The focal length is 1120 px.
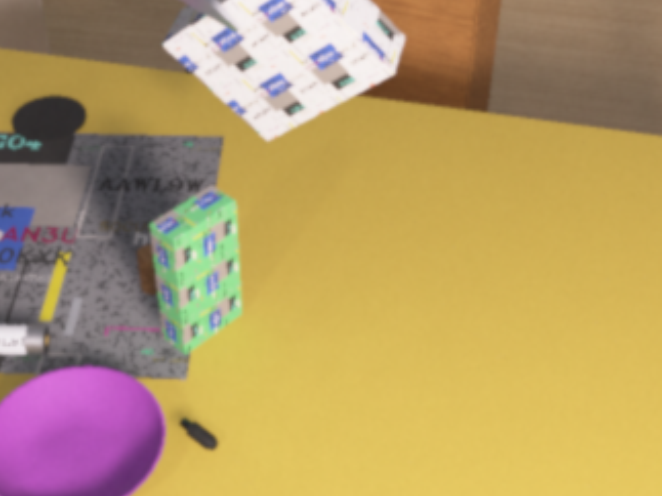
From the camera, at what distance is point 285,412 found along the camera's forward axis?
118.1 centimetres

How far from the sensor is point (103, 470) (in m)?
1.119

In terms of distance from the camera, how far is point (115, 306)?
128.4 cm

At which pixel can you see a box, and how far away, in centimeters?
[287,37], 110.7 centimeters

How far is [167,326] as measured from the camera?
4.033ft

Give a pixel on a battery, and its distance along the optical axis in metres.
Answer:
(19, 339), 1.206 metres

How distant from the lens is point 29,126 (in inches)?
60.01

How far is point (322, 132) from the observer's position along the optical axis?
60.29 inches

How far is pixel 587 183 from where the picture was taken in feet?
4.786

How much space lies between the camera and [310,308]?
129.0 centimetres
